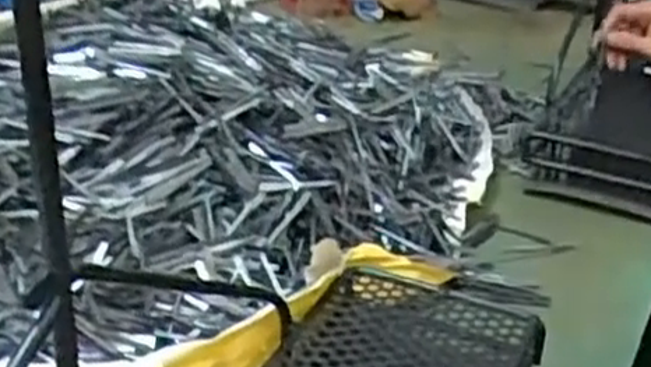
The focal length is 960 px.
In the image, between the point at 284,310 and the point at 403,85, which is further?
the point at 403,85

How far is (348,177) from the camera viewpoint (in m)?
0.906

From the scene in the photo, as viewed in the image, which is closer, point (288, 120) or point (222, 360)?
point (222, 360)

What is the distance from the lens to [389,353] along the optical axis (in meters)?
0.624

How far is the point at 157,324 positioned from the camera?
0.697m

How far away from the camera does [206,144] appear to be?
900 mm

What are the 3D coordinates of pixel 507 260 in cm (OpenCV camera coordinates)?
(16.5, 6.9, 86.7)

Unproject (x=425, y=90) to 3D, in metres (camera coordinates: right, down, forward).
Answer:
(0.115, -0.108, 1.101)

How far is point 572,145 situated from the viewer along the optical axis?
0.967 meters

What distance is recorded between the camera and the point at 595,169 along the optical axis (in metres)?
0.955

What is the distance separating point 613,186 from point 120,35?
0.515 metres

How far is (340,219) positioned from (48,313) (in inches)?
19.23

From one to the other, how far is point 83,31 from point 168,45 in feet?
0.287

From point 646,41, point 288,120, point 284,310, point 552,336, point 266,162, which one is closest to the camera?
point 284,310

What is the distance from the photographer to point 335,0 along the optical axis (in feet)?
5.240

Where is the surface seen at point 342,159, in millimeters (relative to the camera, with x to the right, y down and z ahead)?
(17, -23, 938)

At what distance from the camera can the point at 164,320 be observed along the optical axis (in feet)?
2.274

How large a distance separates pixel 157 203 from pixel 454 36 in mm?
788

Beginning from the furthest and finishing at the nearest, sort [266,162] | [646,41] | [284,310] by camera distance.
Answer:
[646,41] > [266,162] > [284,310]

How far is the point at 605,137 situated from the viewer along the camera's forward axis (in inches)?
38.03

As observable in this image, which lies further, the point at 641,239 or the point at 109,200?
the point at 641,239

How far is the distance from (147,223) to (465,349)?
0.316m

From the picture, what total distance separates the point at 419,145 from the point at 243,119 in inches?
7.52
